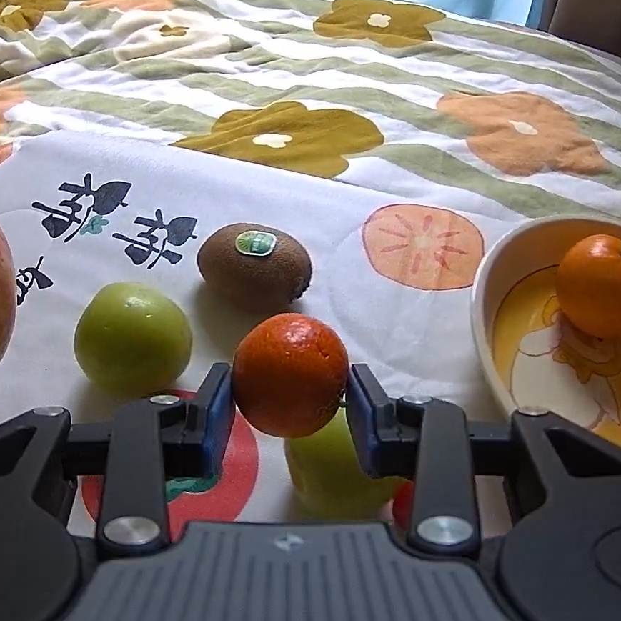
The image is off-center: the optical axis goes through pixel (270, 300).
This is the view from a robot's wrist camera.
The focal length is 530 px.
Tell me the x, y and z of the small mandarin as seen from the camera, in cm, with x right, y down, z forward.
(0.1, 3.1, 12.9)

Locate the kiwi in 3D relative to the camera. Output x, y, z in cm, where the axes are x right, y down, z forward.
(-1.5, 0.9, 27.3)

